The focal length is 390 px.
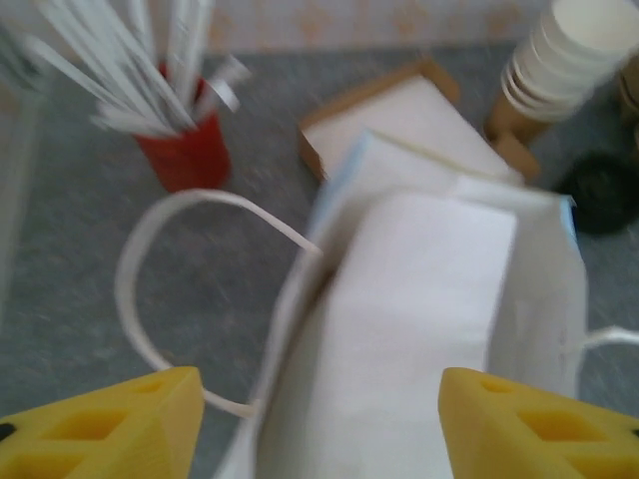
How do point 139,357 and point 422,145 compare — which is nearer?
point 139,357

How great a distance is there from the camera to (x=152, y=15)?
53.1cm

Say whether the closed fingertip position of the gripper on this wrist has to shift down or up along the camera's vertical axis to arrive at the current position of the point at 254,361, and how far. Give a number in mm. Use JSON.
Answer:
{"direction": "down", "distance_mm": 91}

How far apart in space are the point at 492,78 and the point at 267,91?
0.335 metres

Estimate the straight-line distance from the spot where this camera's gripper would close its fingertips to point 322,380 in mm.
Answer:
97

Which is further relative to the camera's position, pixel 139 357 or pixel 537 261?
pixel 139 357

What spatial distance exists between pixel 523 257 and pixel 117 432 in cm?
21.9

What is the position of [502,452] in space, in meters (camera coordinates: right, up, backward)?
(0.031, -0.035, -0.064)

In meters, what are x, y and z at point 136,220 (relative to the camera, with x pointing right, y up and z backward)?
(-0.212, 0.024, -0.464)

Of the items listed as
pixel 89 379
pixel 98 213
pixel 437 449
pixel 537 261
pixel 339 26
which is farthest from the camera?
pixel 339 26

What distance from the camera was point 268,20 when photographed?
55.3 cm

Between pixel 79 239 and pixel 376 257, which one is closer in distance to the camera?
pixel 376 257

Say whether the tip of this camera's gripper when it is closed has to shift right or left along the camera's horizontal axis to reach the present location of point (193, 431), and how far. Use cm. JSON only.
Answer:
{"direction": "left", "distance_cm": 2.9}

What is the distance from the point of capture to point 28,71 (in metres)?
0.570

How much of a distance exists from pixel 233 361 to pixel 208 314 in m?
0.058

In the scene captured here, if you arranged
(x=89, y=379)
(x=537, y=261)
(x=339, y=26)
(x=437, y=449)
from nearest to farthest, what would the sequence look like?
(x=437, y=449), (x=537, y=261), (x=89, y=379), (x=339, y=26)

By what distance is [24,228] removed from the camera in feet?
1.491

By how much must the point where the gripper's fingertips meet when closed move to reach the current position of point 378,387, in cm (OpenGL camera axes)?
(2.9, -3.4, -8.9)

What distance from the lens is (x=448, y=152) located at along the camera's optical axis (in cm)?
48.7

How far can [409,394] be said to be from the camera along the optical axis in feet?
0.593

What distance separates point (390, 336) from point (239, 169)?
361 millimetres

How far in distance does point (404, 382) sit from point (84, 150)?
49.8cm

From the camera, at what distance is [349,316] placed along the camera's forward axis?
0.649 feet

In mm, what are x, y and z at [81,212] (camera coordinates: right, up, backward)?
(-279, 34, -466)

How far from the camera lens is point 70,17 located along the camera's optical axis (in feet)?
1.114

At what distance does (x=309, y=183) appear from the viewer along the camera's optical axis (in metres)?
0.494

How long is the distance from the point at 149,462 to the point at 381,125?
1.580 feet
